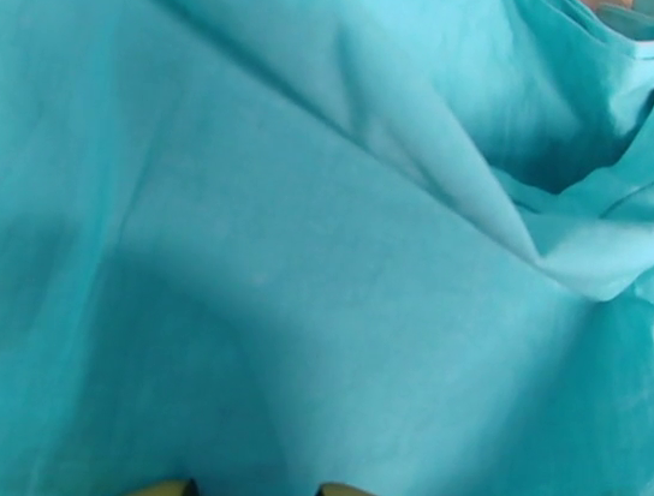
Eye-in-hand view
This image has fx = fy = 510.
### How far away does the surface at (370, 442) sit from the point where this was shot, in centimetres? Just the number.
10.8

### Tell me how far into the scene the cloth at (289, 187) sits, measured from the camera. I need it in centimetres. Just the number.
9.5

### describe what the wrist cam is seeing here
A close-up of wrinkled teal fabric with folds at the upper right and two yellowish gripper tips at the bottom edge.

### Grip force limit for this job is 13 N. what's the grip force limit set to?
13 N

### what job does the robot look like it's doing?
It seems to be handling or folding a piece of fabric, though the exact task isn't clear.

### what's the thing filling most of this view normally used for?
Probably clothing or a fabric covering

